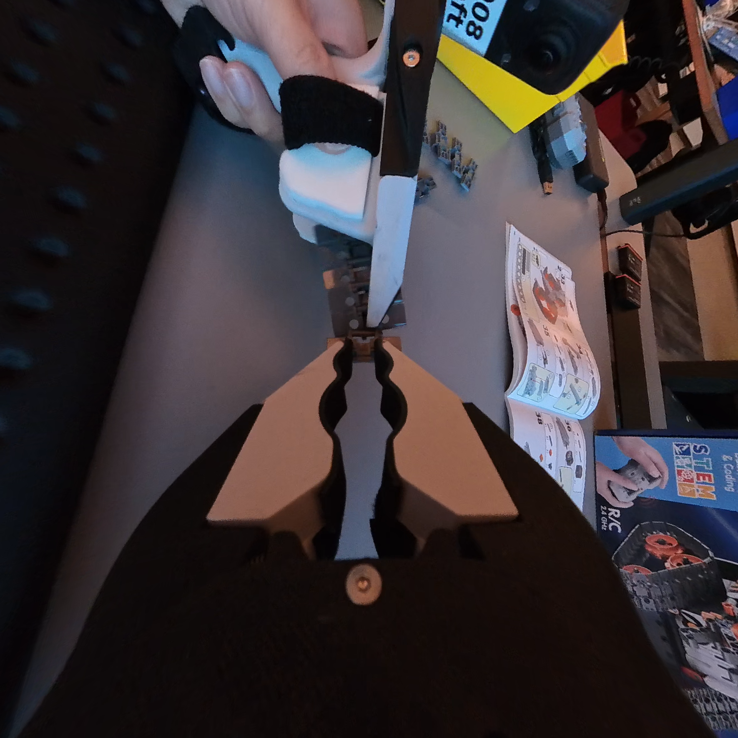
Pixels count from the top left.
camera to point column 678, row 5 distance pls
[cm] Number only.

161.3

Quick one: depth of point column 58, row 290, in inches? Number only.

4.4

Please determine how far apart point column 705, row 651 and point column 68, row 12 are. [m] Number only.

0.547

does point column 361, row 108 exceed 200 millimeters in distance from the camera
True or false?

false

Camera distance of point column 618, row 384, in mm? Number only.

417

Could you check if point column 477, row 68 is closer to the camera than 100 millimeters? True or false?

false

